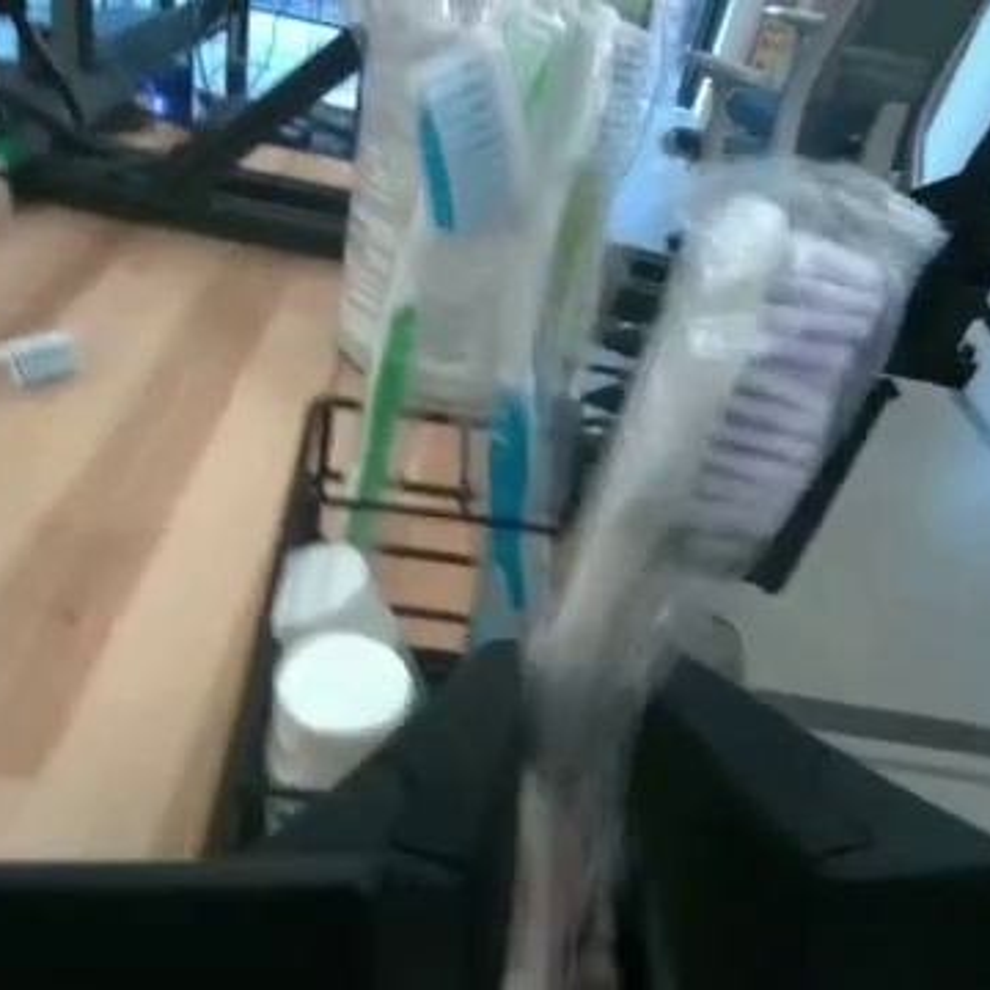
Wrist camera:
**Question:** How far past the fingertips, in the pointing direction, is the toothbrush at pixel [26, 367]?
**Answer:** 26.4 centimetres.

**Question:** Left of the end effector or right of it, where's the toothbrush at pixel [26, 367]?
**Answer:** Left.

